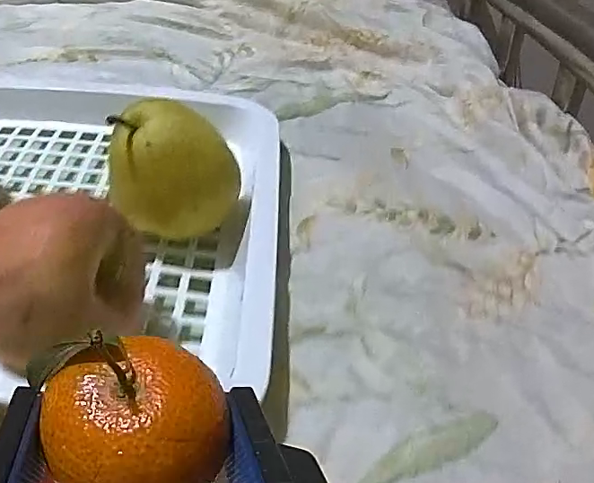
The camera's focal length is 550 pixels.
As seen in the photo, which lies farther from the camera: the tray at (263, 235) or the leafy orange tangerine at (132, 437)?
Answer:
tray
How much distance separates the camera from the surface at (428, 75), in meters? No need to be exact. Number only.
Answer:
0.52
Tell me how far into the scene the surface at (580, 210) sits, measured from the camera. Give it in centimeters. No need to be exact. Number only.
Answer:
37
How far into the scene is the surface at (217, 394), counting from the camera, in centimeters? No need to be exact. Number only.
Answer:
10
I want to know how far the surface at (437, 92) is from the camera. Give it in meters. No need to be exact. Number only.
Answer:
0.50
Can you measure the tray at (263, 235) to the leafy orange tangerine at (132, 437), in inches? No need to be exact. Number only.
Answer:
7
